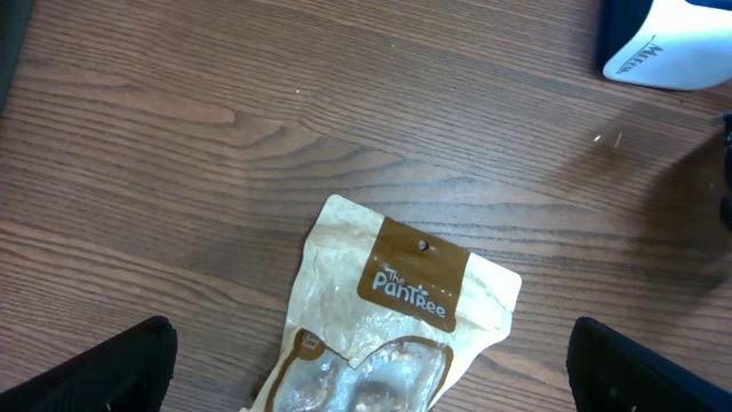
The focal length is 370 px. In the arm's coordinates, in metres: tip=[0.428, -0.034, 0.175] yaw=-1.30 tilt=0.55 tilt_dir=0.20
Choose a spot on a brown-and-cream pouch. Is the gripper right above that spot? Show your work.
Brown-and-cream pouch: at (403, 302)
Going straight down, the gripper lands at: (355, 278)
Gap right in the picture: about 0.032 m
Gap up in the picture: about -0.015 m
Picture right, in the arm's axes = (cos(yaw), sin(yaw)) = (cos(-1.30), sin(-1.30)) = (0.267, -0.964)
Picture up, in the arm's axes = (-sin(yaw), cos(yaw)) = (0.964, 0.267)
Move = gap right * picture right + gap up * picture up = 0.032 * (0.267, -0.964) + (-0.015) * (0.964, 0.267) = (-0.006, -0.035) m
Goal = tip + move = (0.428, -0.034) + (-0.006, -0.035) = (0.422, -0.069) m
Length of the move = sqrt((-0.006)^2 + (-0.035)^2) = 0.036 m
Lined up (within 0.02 m)? 0.036 >= 0.02, so no
